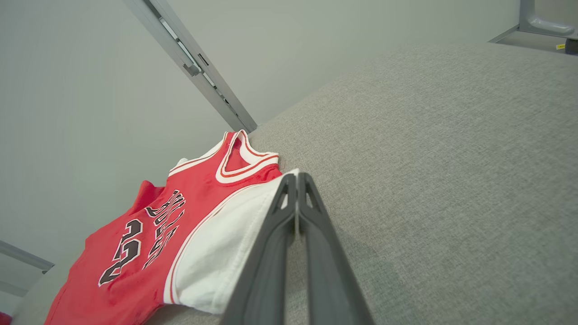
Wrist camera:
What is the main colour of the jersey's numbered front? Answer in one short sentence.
It is red.
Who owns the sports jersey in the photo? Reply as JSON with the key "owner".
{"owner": "can't tell from the photo"}
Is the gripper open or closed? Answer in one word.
Closed
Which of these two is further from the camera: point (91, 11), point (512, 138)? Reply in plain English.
I think point (91, 11).
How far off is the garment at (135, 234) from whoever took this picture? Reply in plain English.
I'd estimate 0.285 metres.
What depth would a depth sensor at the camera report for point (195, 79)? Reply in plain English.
0.598 metres from the camera.
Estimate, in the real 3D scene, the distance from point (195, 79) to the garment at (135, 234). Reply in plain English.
They're about 0.447 metres apart.
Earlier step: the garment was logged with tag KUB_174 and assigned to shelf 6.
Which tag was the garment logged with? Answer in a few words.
Tag KUB_174
